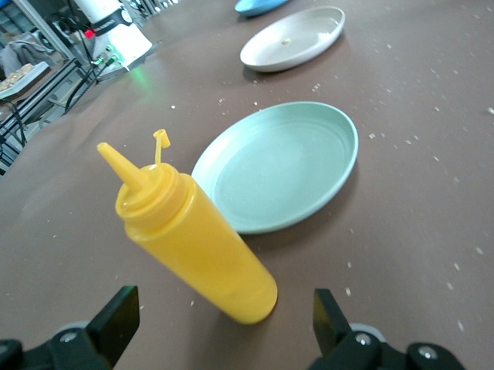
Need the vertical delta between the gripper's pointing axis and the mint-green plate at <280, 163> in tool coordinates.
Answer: 6.4 cm up
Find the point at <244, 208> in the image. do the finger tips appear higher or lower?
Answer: lower
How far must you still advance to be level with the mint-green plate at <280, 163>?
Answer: 20.0 cm
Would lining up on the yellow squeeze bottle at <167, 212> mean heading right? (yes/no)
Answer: no
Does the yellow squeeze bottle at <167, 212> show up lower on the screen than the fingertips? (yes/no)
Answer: no
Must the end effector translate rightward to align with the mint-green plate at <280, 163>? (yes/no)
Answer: yes
